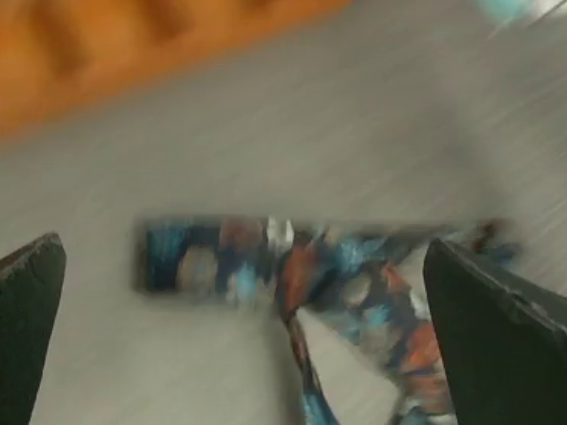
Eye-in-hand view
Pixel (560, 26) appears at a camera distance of 0.631 m.
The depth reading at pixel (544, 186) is 0.575 m.
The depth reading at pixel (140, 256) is 0.416 m.
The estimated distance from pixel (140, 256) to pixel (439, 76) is 0.320 m.
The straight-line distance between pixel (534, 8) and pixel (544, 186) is 0.195 m.
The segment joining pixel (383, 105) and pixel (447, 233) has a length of 0.123 m.
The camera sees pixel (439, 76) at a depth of 0.552 m.
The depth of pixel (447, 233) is 0.521 m.
